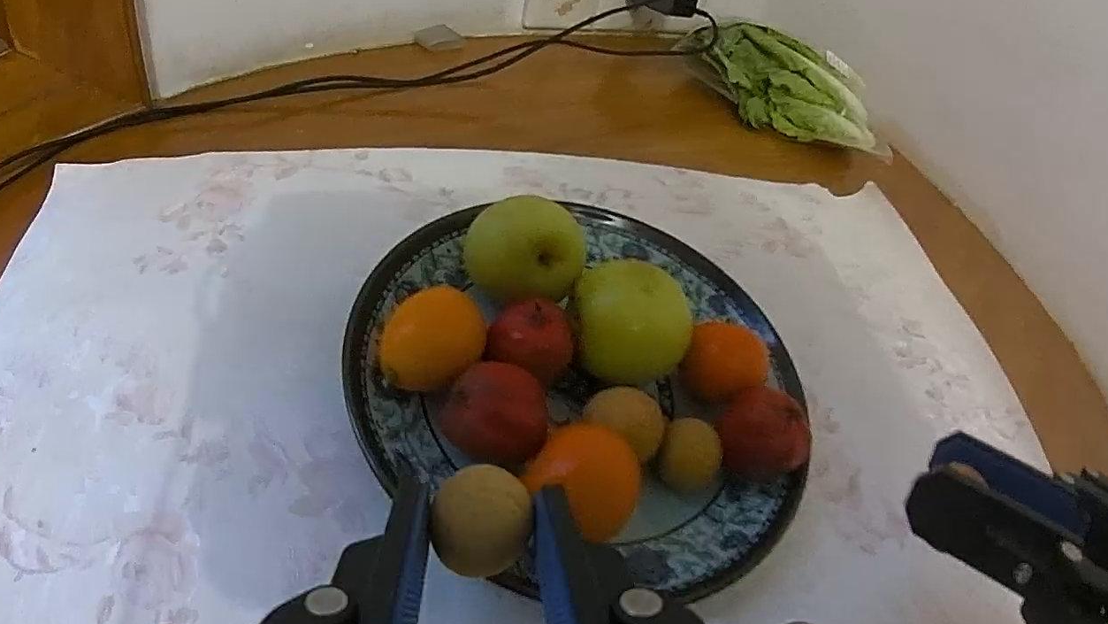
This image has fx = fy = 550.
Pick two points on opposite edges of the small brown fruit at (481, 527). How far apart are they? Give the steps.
True size ≈ 2.6 cm
Opposite edges: (481, 464), (481, 578)
Size in the image = 578 - 464 = 114 px
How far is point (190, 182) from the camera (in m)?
0.249
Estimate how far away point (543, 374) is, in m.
0.174
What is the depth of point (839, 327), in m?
0.252
